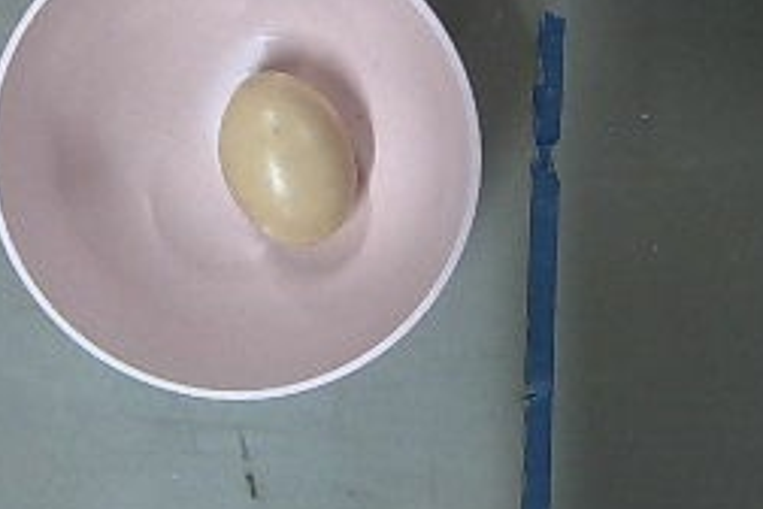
How broad is the egg? Reply in plain English.

5.4 centimetres

Say the depth of the egg. Reply in plain English.

Roughly 44.9 centimetres from the viewpoint.

